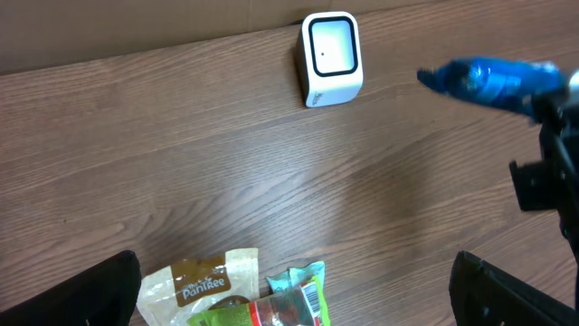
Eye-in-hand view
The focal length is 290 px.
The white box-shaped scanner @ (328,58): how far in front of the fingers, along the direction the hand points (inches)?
15.6 in
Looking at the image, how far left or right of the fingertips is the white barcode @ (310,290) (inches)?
1.0 in right
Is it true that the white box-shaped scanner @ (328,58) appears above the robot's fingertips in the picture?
Yes
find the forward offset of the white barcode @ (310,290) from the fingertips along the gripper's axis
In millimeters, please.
198 mm
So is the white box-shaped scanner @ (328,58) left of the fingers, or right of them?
Right
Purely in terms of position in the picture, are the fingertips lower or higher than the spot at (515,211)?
Lower
